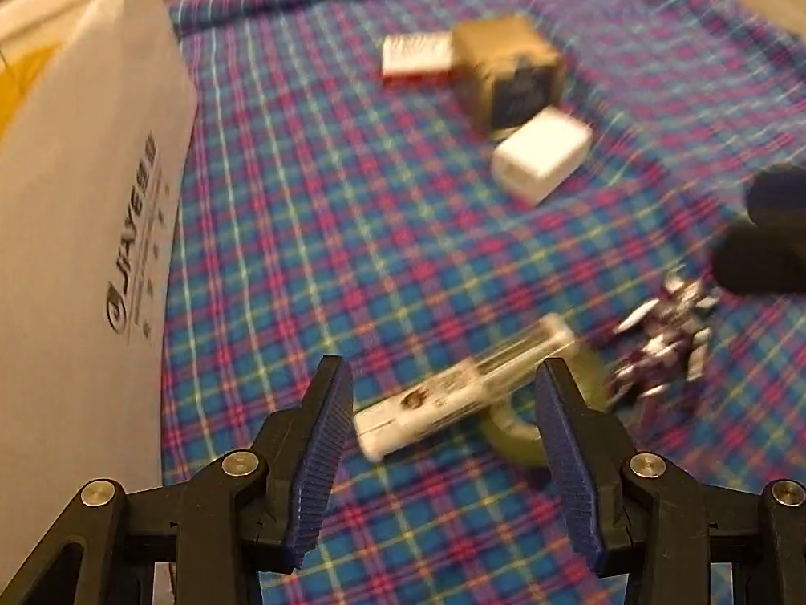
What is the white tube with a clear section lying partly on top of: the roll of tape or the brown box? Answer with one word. Tape
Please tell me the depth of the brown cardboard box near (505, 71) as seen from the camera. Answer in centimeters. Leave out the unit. 23.1
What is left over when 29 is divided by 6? A remainder of 5
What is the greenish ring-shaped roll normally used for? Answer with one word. Sticking
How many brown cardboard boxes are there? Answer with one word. One
